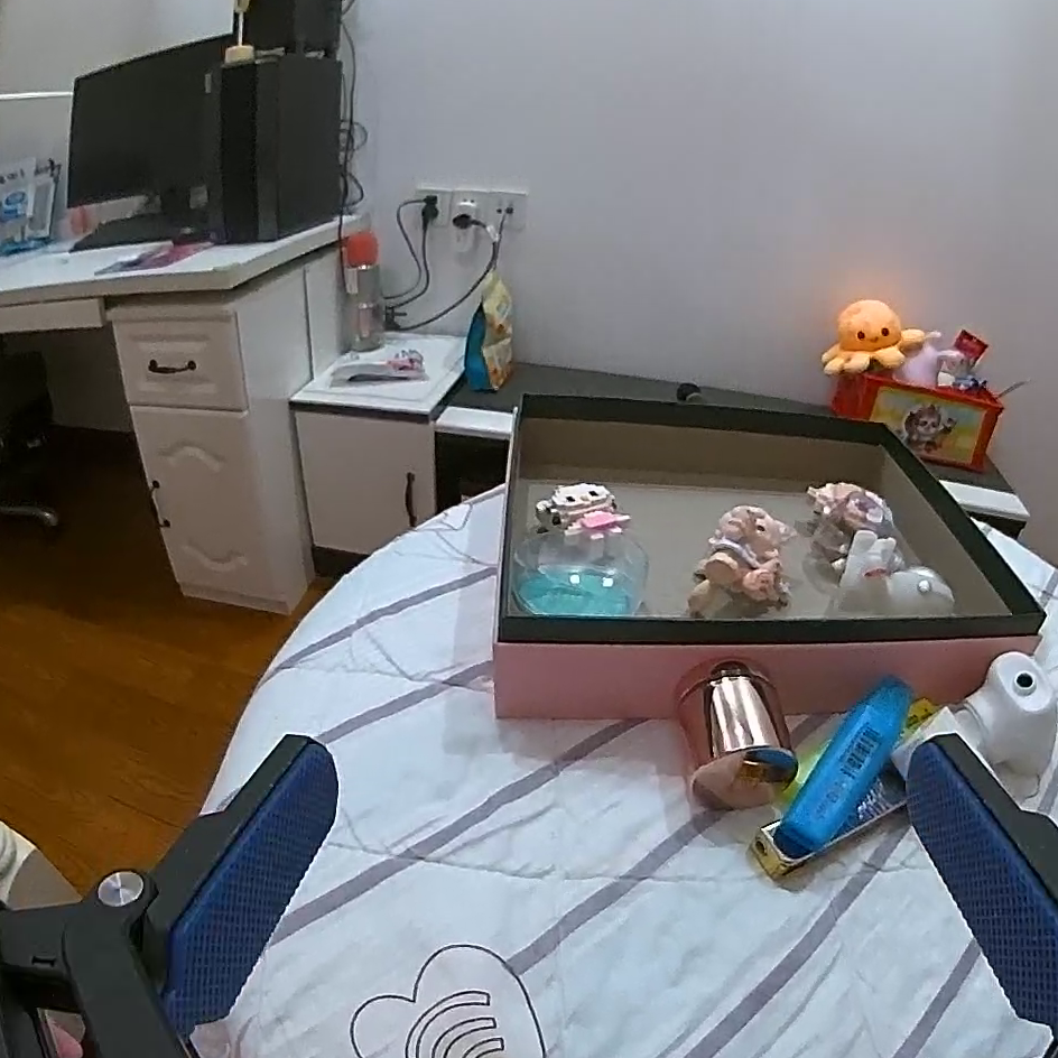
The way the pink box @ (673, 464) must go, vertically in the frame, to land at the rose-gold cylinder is down.
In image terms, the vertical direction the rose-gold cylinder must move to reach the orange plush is up.
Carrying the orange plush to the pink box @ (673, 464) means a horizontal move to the left in the frame.
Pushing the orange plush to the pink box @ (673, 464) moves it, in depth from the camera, closer
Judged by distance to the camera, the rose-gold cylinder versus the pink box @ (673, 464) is closer.
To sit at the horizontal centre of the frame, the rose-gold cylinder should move left.
